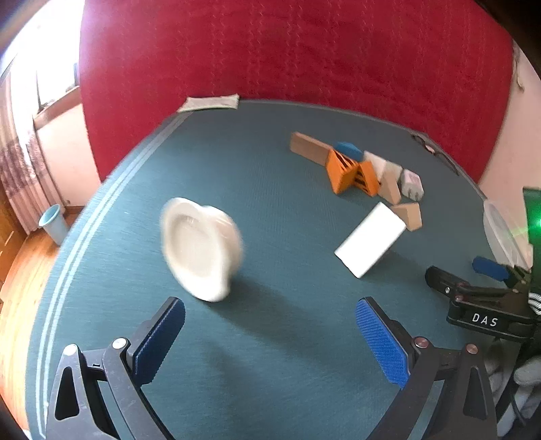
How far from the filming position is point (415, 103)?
45.4cm

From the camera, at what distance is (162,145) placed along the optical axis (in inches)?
11.52

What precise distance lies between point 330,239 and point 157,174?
0.226 m

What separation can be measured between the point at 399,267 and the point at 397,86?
61.4 centimetres

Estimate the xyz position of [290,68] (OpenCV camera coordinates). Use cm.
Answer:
(5.2, -45.5, 42.5)

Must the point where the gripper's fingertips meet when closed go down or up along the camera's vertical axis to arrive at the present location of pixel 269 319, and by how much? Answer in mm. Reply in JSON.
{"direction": "down", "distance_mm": 21}

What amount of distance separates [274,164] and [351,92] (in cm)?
44.9

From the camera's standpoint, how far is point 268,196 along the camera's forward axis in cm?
21.8

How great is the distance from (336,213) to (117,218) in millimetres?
239

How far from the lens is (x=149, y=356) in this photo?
2.56 inches

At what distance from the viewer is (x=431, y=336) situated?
4.81 inches

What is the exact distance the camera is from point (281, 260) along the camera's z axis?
16.8 centimetres

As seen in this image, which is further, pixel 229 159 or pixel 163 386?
pixel 229 159

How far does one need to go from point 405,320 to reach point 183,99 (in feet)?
2.210

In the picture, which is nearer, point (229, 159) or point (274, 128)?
point (229, 159)

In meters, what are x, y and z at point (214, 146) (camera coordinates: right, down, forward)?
(-0.086, -0.140, 0.290)

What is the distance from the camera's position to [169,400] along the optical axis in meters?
0.089

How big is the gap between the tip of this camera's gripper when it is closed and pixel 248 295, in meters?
0.023

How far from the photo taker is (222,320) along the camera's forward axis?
0.132m

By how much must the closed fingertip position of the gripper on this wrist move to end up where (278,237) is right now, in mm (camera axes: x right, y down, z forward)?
(6, -35, 53)

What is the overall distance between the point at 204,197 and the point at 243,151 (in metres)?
0.111

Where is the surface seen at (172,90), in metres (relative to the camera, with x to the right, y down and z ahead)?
(-0.281, -0.419, 0.438)

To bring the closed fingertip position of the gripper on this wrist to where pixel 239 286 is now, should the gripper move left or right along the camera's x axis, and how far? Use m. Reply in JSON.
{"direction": "left", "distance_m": 0.023}

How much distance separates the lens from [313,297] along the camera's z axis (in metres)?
0.148

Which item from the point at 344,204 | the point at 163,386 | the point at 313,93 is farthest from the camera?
the point at 313,93

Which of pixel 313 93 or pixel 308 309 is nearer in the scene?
pixel 308 309

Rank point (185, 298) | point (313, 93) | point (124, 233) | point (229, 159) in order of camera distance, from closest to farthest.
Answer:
point (185, 298), point (124, 233), point (229, 159), point (313, 93)
